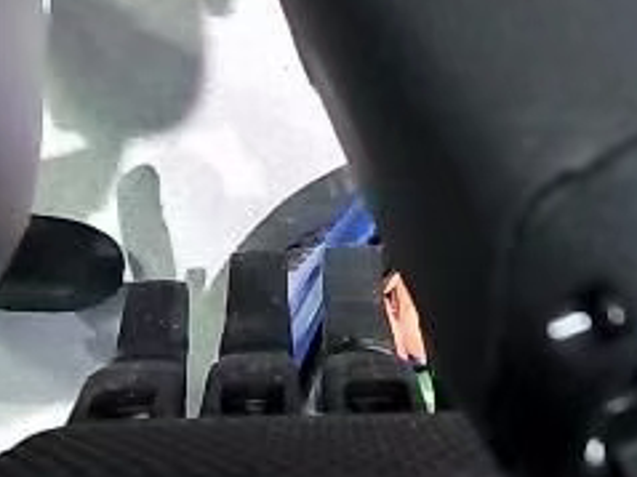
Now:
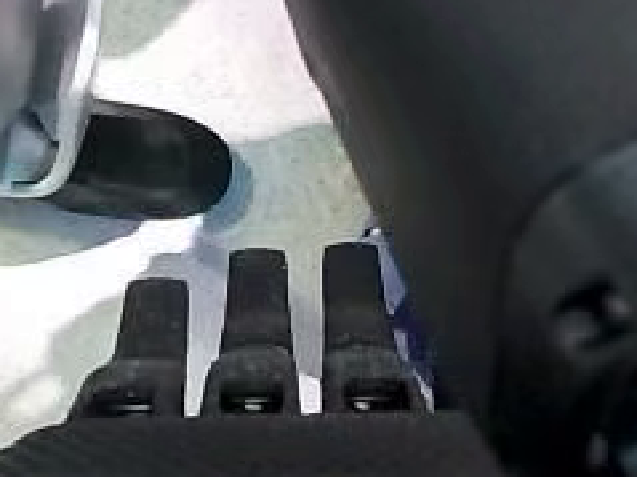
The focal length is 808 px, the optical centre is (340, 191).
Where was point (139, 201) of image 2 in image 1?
[46, 297]
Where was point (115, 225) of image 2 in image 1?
[25, 312]
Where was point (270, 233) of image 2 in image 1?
hidden
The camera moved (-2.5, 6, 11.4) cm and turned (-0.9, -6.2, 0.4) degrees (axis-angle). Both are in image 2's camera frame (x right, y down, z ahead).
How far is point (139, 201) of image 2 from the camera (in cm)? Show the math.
Match in image 1: (46, 297)
Lens distortion: small
With the camera's turn undone = (46, 297) rotated by (0.9, 6.2, -0.4) degrees = (143, 283)
Disparity in y = 283 − 201 = 82 px
Pixels from centre = 283 − 191 = 92 px
Depth = (focal length × move down − pixels from centre × move ahead) ÷ disparity = (808 × 6 − 92 × 11.4) ÷ 82 = (4848 − 1048.8) ÷ 82 = 3799.2 ÷ 82 = 46.3 cm
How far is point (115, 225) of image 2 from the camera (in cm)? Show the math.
Match in image 1: (25, 312)
Lens distortion: small
With the camera's turn undone = (25, 312) rotated by (0.9, 6.2, -0.4) degrees = (123, 297)
Disparity in y = 297 − 225 = 72 px
Pixels from centre = 297 − 191 = 106 px
Depth = (focal length × move down − pixels from centre × move ahead) ÷ disparity = (808 × 6 − 106 × 11.4) ÷ 72 = (4848 − 1208.4) ÷ 72 = 3639.6 ÷ 72 = 50.5 cm
